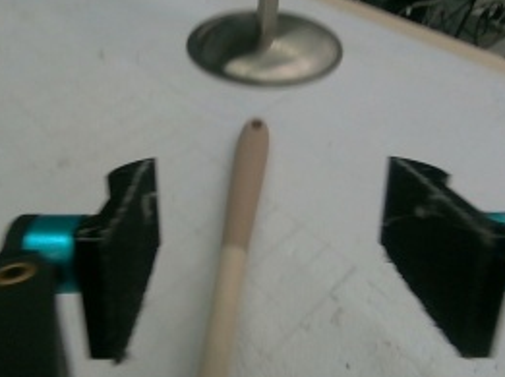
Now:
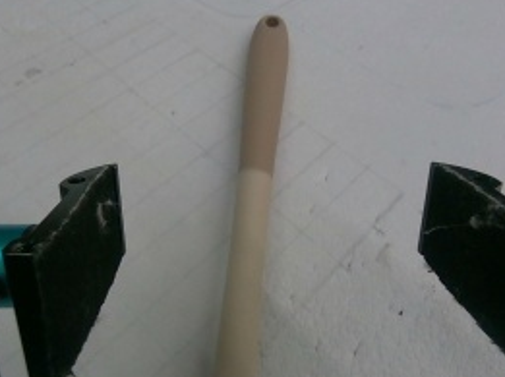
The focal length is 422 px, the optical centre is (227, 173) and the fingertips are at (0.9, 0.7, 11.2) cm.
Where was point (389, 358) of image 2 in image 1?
out of view
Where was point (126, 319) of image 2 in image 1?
[127, 365]
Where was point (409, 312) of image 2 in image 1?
[354, 365]
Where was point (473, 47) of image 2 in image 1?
[423, 143]
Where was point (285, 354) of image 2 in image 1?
out of view
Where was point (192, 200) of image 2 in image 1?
[183, 269]
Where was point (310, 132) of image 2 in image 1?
[282, 215]
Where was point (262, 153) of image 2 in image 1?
[241, 231]
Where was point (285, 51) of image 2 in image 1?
[265, 148]
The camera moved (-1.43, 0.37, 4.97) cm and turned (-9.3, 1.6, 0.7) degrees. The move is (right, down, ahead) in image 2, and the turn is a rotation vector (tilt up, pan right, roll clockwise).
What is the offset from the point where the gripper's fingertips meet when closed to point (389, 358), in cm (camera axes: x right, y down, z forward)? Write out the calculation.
Match in image 1: out of view, so can't triangulate
Estimated depth ≈ 14.7 cm
Right of the camera = (x − centre x) × depth / focal length = (389 − 227) × 14.7 / 422 = 5.6 cm
Down from the camera = (y − centre y) × depth / focal length = (358 − 173) × 14.7 / 422 = 6.4 cm
From the fingertips = (right, down, depth) − fingertips = (5.6, 6.4, 14.7) − (0.9, 0.7, 11.2) = (4.7, 5.7, 3.5) cm
Is that point where the fingertips would close? no
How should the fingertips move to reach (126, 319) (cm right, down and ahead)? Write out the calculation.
Match in image 1: (127, 365)
Lens distortion: small
Without the rotation = (127, 365) rotated by (9.3, -1.6, -0.7) degrees = (122, 290)
Disparity in y = 290 − 319 = -29 px
Pixels from centre = 290 − 173 = 117 px
Depth = (focal length × move down − pixels from centre × move ahead) / disparity = (422 × 0.37 − 117 × 4.97) / (-29) = (156.14 − 581.49) / (-29) = -425.35 / (-29) = 14.7 cm
Right of the camera = (x − centre x) × depth / focal length = (126 − 227) × 14.7 / 422 = -3.5 cm
Down from the camera = (y − centre y) × depth / focal length = (319 − 173) × 14.7 / 422 = 5.1 cm
From the fingertips = (right, down, depth) − fingertips = (-3.5, 5.1, 14.7) − (0.9, 0.7, 11.2) = (-4.4, 4.4, 3.5) cm
Is that point where the fingertips would close? no
